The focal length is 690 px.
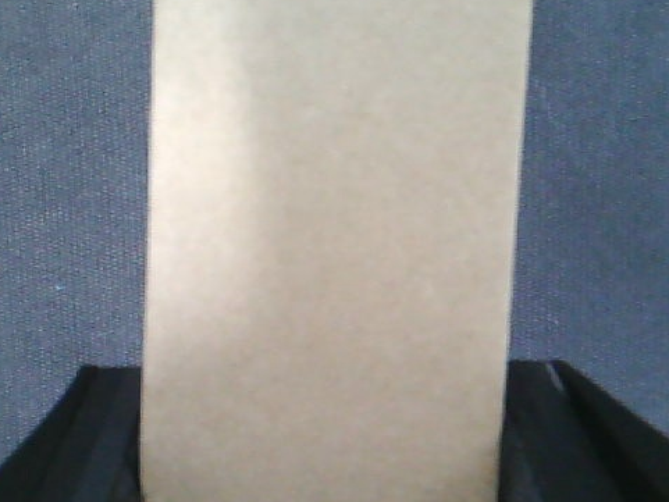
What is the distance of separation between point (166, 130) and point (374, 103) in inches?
1.09

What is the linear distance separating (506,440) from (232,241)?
0.043 meters

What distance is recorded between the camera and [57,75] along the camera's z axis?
24.4 cm

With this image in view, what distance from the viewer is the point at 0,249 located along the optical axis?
0.253m

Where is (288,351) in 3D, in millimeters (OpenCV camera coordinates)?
(-6, 13, 87)

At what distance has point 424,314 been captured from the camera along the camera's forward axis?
0.089m

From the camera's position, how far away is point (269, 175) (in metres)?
0.087

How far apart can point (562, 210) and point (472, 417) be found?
0.180 m

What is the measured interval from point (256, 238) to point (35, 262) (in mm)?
195

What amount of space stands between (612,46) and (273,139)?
201mm

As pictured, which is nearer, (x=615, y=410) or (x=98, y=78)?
(x=615, y=410)

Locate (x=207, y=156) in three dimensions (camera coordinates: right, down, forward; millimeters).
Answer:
(-16, -12, 88)

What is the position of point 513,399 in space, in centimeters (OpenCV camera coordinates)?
(2.5, 2.0, 9.6)

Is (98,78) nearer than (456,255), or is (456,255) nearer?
(456,255)

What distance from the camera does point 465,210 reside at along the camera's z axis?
8.9 cm

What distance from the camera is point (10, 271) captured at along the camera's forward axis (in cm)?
25.4

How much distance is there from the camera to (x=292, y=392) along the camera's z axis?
8.8 cm

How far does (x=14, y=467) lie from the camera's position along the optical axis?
0.081 m

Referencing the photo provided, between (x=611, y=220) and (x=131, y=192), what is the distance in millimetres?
175

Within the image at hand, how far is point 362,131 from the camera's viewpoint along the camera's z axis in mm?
87
